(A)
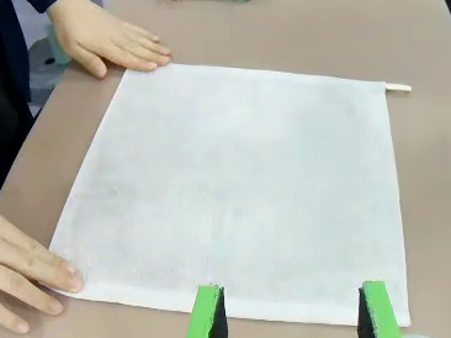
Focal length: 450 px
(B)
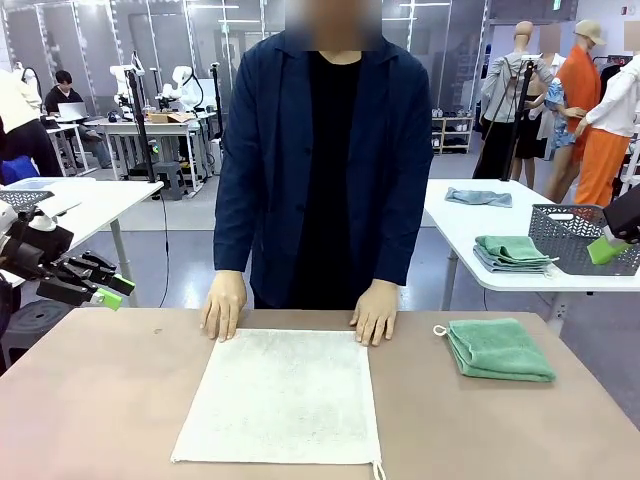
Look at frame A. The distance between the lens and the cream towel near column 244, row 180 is 47.6 centimetres.
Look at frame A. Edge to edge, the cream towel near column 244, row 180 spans 35.8 centimetres.
